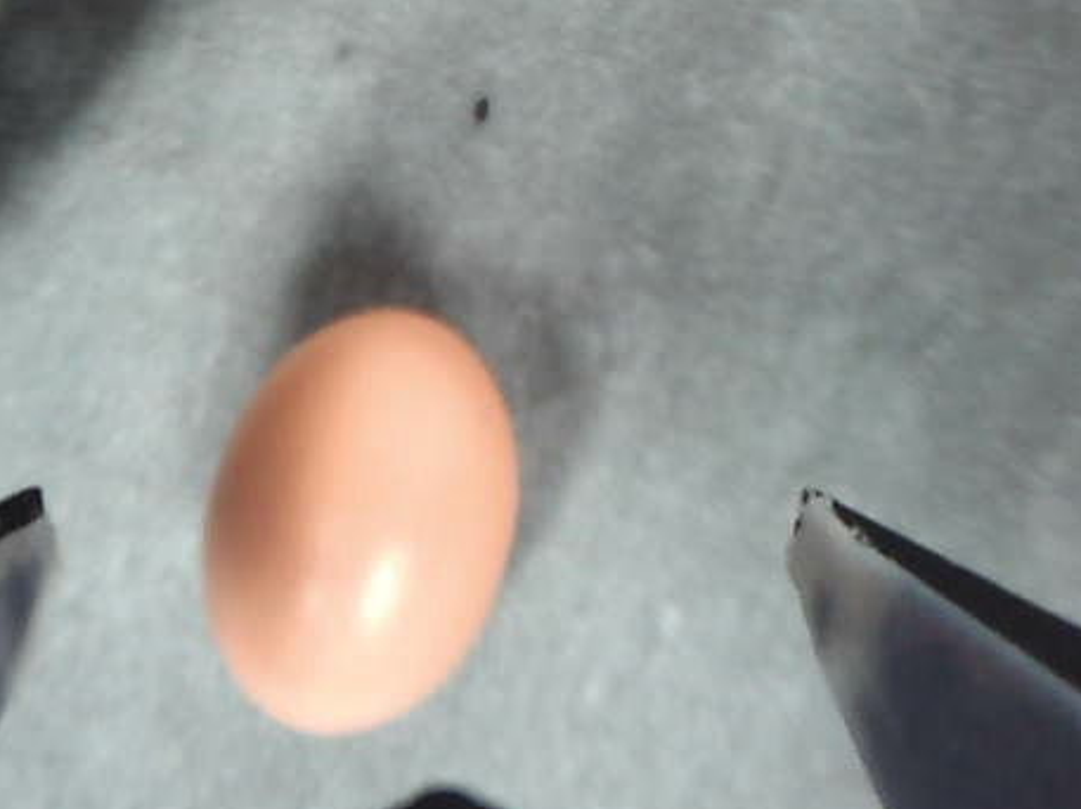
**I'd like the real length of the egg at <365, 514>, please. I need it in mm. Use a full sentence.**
The estimate for the length of the egg at <365, 514> is 60 mm.

